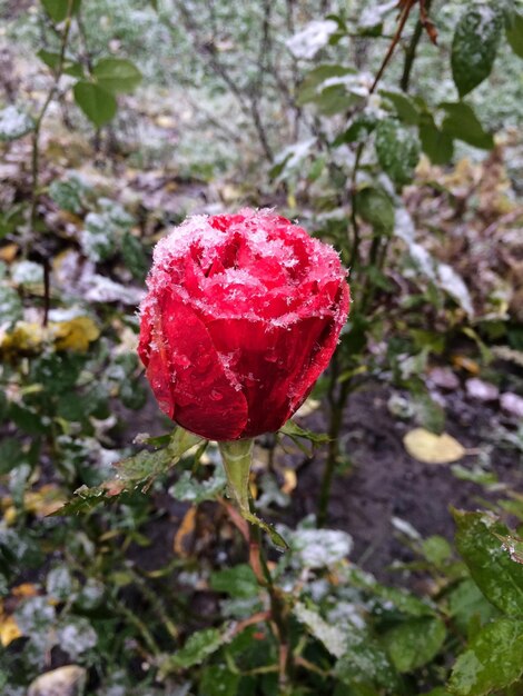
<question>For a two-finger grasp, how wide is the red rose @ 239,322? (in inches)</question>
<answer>2.0 inches</answer>
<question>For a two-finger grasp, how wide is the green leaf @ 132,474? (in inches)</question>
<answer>0.4 inches</answer>
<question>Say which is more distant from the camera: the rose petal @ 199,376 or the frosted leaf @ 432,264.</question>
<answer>the frosted leaf</answer>
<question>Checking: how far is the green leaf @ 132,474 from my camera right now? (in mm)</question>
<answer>212 millimetres</answer>
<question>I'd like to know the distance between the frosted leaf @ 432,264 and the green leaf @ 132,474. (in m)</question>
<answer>0.220 metres</answer>
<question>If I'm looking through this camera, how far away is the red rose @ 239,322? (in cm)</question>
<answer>19.8 centimetres</answer>
